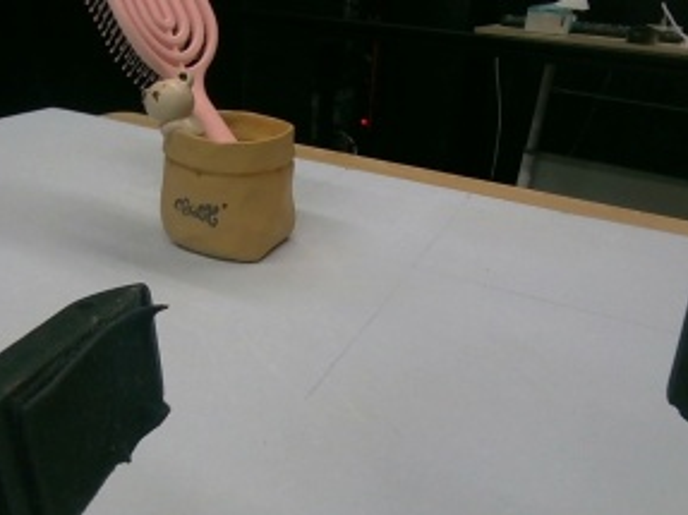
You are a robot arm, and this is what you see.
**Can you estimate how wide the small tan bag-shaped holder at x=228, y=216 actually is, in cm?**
8 centimeters

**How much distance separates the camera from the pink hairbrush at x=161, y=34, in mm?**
302 millimeters

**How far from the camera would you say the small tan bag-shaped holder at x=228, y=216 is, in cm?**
31 centimeters

